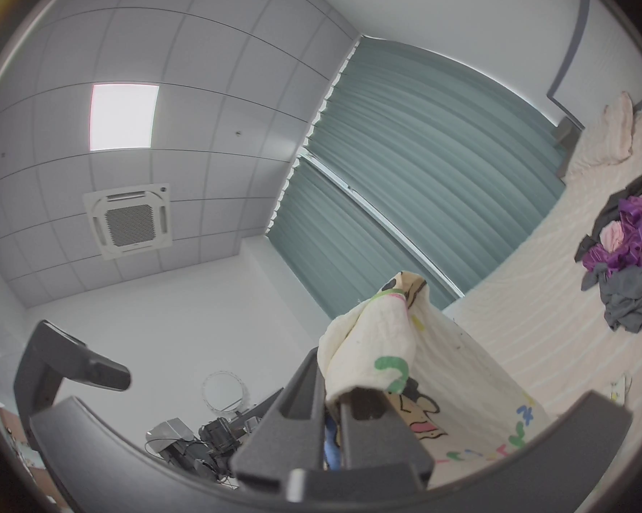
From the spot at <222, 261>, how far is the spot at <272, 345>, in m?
1.61 m
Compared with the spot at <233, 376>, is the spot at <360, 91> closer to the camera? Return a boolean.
true
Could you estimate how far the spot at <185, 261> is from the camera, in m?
2.48 m
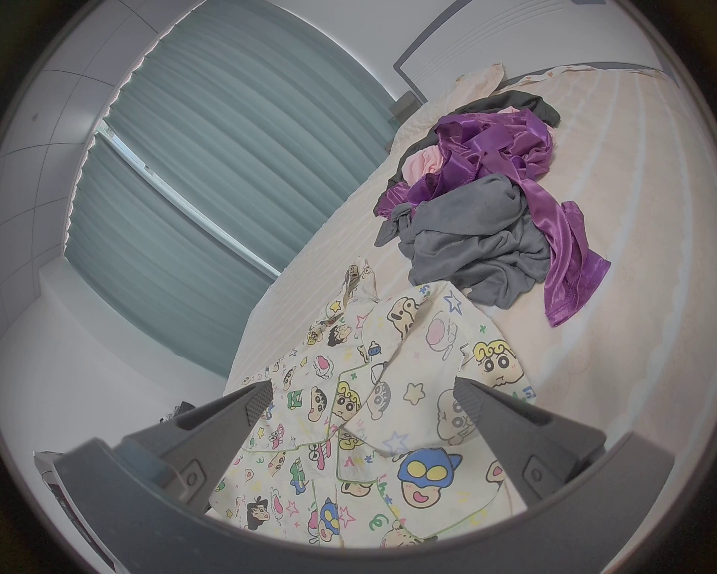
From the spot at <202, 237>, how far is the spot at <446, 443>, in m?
1.86 m
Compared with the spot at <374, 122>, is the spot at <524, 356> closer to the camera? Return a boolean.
true
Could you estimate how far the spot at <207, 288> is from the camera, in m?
1.48 m
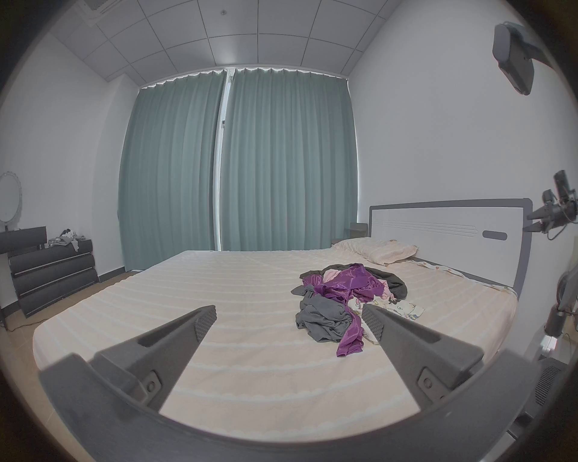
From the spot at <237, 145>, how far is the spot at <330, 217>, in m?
1.45 m
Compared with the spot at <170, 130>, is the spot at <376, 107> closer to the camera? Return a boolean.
true
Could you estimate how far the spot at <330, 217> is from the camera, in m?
1.93 m
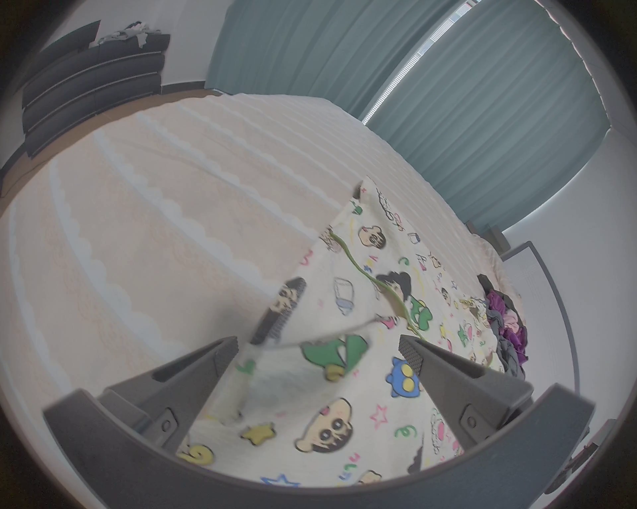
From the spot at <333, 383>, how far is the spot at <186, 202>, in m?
0.19 m
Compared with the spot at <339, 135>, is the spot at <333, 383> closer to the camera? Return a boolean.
true
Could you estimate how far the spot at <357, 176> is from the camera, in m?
0.33 m
